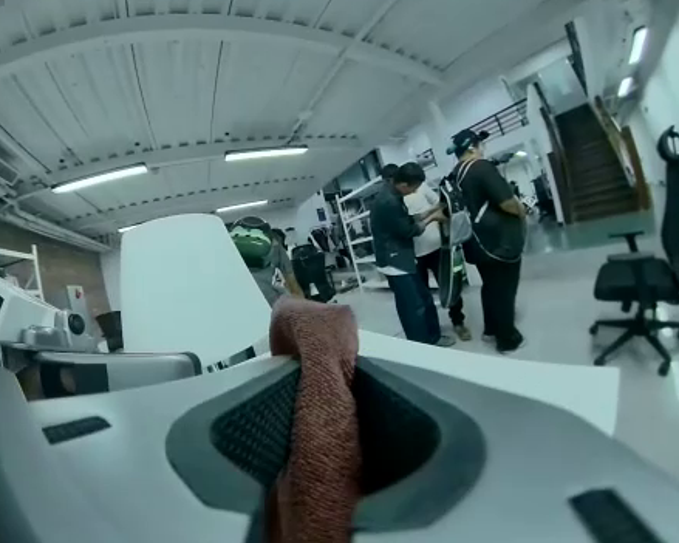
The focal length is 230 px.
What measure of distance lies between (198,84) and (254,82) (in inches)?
22.78

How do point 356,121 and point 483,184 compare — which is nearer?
point 483,184

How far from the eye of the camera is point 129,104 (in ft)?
4.715

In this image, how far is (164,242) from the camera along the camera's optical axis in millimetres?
233

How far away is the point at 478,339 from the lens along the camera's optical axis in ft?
5.851

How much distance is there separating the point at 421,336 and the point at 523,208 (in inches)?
43.69

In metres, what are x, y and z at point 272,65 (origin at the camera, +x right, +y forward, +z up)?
(-0.642, 1.722, 2.007)

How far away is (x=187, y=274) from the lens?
9.56 inches

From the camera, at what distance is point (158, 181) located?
3175mm

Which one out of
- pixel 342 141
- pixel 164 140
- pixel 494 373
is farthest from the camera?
pixel 342 141

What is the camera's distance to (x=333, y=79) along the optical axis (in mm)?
2179

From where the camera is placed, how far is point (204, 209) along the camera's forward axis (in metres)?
4.467

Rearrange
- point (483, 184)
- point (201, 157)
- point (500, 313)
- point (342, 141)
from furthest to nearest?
point (342, 141) > point (201, 157) > point (500, 313) > point (483, 184)

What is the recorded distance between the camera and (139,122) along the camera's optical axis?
1.755m

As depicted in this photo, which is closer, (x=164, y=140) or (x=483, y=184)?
(x=483, y=184)

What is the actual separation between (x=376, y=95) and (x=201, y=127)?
2401 millimetres

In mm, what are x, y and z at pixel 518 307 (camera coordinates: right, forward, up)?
(1726, 1971, -380)

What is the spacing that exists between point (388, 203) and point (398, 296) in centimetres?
66.3

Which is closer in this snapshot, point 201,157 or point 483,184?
point 483,184

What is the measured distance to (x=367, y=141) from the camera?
382.4 centimetres

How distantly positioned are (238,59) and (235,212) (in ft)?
12.207

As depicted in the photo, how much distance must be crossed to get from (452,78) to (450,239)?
2532 mm

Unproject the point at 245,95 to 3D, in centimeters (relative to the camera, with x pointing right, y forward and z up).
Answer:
(-103.9, 202.8, 193.4)
